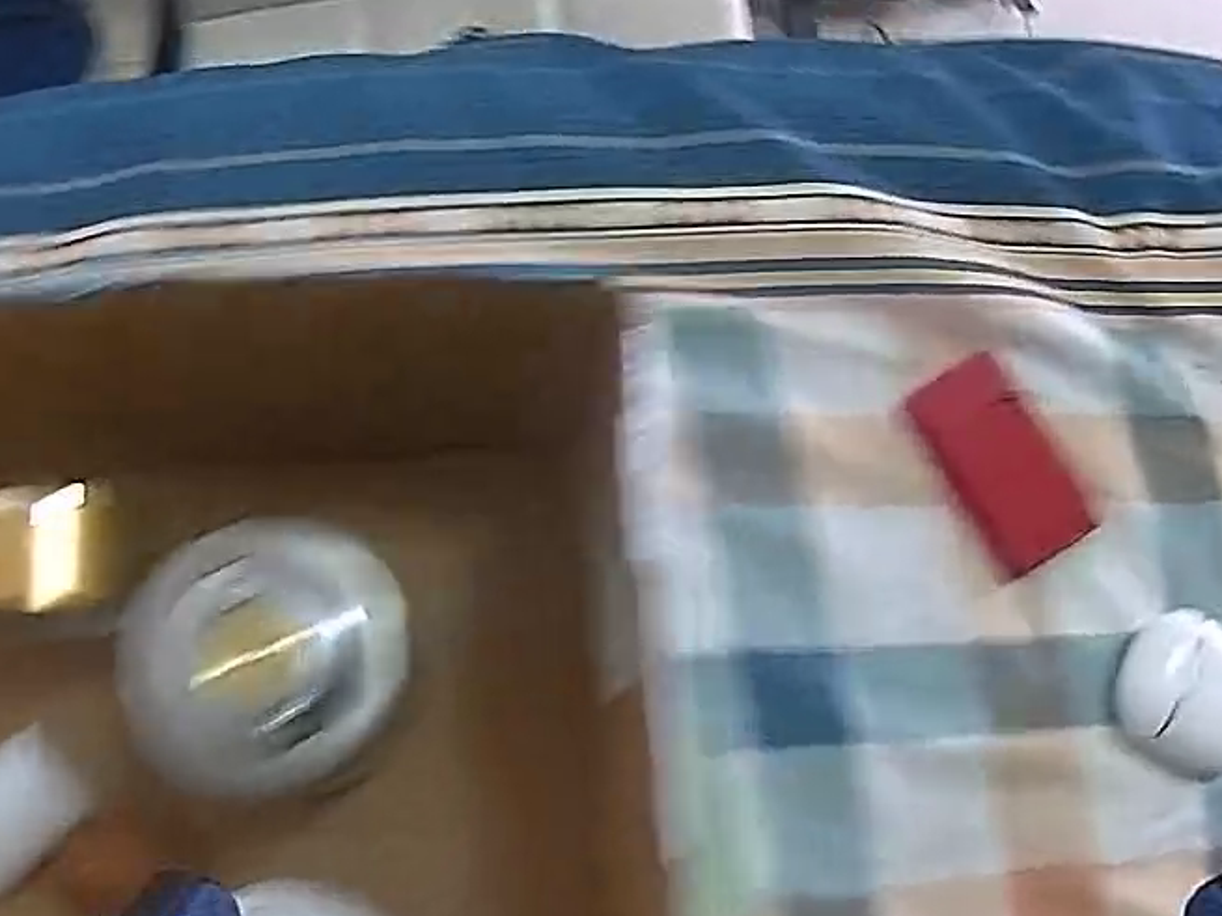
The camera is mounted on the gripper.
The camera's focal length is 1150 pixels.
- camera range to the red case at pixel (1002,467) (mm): 351
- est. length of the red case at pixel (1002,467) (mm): 68
